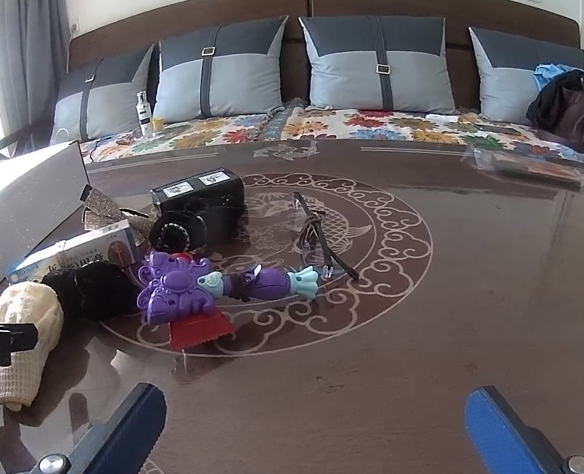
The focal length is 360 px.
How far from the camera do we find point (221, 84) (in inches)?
51.07

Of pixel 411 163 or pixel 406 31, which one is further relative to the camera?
pixel 406 31

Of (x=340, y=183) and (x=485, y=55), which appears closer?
(x=340, y=183)

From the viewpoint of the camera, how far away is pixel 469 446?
5.91 inches

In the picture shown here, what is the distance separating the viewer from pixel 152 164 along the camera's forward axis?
64.4 centimetres

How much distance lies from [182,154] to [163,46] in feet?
3.491

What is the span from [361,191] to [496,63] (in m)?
1.229

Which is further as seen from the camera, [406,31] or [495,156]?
[406,31]

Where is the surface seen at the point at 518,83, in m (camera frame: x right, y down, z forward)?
(0.880, -0.651, 1.131)

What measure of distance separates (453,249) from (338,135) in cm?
70.6

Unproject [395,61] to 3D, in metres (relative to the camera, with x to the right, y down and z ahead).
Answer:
(0.378, -0.679, 1.208)

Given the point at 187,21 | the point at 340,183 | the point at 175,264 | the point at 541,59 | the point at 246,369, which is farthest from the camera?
the point at 187,21

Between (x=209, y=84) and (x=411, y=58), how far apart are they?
0.781m

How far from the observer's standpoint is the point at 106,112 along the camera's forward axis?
1401 millimetres

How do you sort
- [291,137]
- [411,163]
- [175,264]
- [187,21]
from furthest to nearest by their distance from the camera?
[187,21]
[291,137]
[411,163]
[175,264]

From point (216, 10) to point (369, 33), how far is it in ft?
2.249

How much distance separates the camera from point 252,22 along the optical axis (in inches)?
51.10

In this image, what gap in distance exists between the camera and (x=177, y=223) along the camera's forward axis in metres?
0.303

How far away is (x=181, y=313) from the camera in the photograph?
22.2 cm

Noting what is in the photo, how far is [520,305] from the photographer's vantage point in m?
0.240

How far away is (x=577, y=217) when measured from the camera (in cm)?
36.5

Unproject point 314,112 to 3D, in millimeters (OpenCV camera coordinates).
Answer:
(76, -454, 1249)

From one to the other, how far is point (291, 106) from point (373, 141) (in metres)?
0.792
